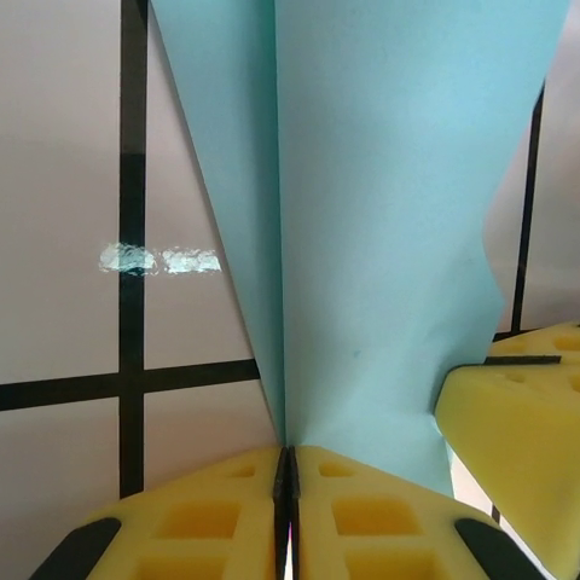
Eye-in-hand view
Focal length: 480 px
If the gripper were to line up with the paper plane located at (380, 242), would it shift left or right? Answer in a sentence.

Aligning the TCP with the paper plane located at (380, 242) requires a shift to the right.

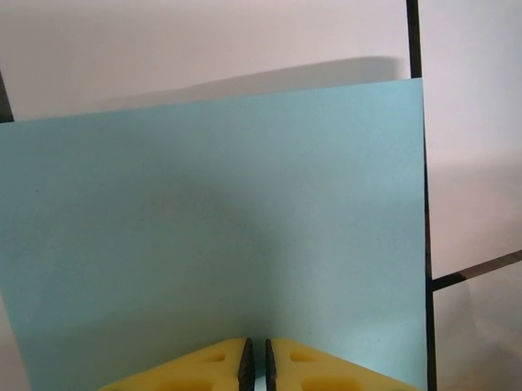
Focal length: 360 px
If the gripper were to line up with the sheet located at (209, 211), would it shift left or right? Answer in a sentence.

Aligning the TCP with the sheet located at (209, 211) requires a shift to the left.

